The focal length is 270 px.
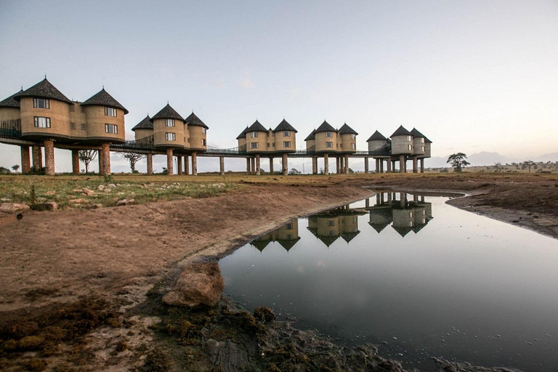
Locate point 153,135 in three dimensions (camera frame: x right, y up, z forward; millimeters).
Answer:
(-23578, 9499, 50531)

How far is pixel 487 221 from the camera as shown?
15.8 m

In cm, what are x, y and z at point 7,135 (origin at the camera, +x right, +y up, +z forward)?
(-3517, 654, 3481)

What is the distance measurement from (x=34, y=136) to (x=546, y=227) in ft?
166

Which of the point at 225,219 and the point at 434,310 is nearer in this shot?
the point at 434,310

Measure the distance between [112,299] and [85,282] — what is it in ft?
4.10

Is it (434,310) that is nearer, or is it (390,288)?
(434,310)

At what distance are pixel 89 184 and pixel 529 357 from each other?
25.4m

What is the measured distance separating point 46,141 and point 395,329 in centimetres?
4656

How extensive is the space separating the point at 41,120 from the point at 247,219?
36288 mm

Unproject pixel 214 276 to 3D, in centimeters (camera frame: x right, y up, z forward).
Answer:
(-161, -226, 672)

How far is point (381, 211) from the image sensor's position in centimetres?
2167

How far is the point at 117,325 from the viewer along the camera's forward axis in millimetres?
4977

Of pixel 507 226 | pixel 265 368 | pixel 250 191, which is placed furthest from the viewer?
pixel 250 191

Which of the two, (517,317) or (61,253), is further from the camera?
(61,253)

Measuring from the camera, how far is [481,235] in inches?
498

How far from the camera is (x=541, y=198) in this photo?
61.6 feet

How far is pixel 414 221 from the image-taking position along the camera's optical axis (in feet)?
56.9

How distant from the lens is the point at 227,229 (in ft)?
43.6

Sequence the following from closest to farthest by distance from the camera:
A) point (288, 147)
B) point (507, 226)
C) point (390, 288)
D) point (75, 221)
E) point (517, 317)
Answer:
point (517, 317)
point (390, 288)
point (75, 221)
point (507, 226)
point (288, 147)

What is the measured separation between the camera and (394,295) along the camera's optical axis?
6.76 metres

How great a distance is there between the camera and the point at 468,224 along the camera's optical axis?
15.2 metres

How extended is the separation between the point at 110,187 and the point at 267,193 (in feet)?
37.5
